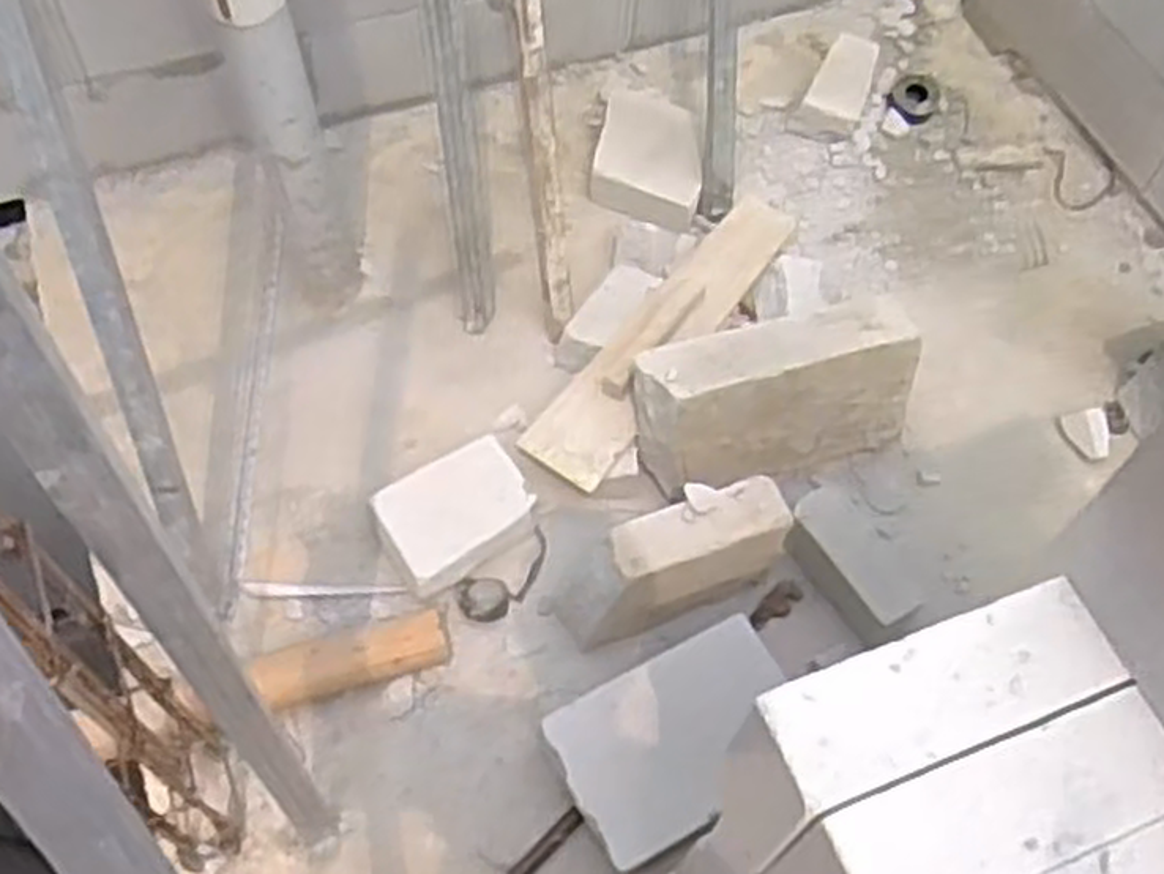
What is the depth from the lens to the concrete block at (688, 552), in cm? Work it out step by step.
Edge pixels: (562, 623), (782, 497)
True size parallel to the image plane ≈ 31.8 cm
Size in pixels = sqrt((782 - 562)^2 + (623 - 497)^2) = 254 px
Focal length ≈ 1180 px
Depth = focal length * true size / size in pixels = 1180 * 31.8 / 254 = 147.7 cm
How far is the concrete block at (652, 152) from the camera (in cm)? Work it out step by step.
Edge pixels: (666, 99), (635, 219)
True size parallel to the image plane ≈ 19.9 cm
Size in pixels = sqrt((666 - 635)^2 + (219 - 99)^2) = 124 px
Depth = focal length * true size / size in pixels = 1180 * 19.9 / 124 = 189.4 cm
